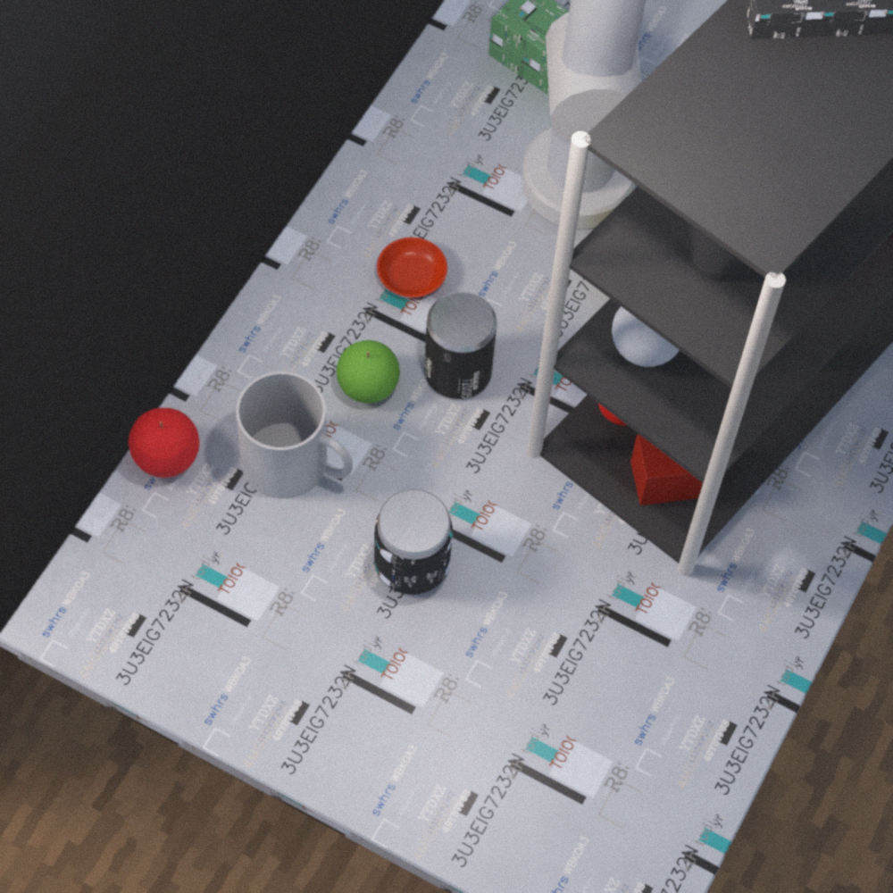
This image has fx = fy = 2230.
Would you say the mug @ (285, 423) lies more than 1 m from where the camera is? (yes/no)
Yes
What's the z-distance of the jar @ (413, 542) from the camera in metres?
Roughly 2.23 m
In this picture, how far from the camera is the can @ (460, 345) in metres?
Roughly 2.32 m
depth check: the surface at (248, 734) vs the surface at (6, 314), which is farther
The surface at (6, 314)
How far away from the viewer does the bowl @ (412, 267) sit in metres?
Roughly 2.49 m
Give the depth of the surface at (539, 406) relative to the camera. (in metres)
Roughly 2.29 m
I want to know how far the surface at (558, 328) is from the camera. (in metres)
Roughly 2.15 m
